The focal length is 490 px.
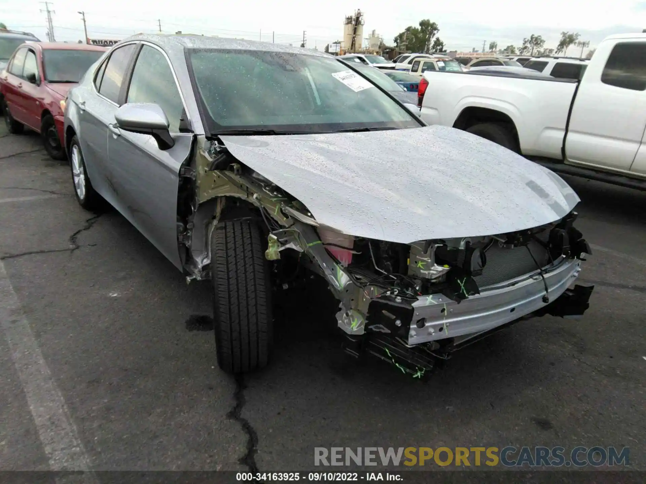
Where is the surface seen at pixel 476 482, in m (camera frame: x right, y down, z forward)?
(0.65, 1.02, 2.09)

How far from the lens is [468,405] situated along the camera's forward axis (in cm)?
252

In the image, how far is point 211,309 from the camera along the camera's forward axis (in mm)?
3346

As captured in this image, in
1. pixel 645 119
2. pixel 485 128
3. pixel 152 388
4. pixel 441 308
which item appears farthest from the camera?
pixel 485 128

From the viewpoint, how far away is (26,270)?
3.77m

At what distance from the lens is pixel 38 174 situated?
21.0 ft

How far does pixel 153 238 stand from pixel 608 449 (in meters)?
2.83

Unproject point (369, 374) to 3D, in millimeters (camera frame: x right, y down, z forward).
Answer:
(260, 732, 2717)

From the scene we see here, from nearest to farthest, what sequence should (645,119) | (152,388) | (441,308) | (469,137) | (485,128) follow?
1. (441,308)
2. (152,388)
3. (469,137)
4. (645,119)
5. (485,128)

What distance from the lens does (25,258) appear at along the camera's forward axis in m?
3.98

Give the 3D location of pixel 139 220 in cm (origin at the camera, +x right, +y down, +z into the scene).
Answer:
(-129, -15, 346)

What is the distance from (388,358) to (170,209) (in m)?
1.52

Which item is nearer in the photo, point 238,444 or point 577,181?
point 238,444

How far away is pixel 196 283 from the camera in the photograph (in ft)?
12.2

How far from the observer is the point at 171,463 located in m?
2.10

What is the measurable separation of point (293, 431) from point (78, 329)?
159 cm

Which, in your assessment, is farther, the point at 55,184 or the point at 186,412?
the point at 55,184

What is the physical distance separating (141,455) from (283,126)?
6.23ft

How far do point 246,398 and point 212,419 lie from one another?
211 millimetres

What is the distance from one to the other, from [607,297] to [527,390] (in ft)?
5.16

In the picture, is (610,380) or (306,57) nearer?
(610,380)

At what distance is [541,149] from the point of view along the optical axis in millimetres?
5969

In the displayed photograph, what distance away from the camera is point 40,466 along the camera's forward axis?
6.75 ft
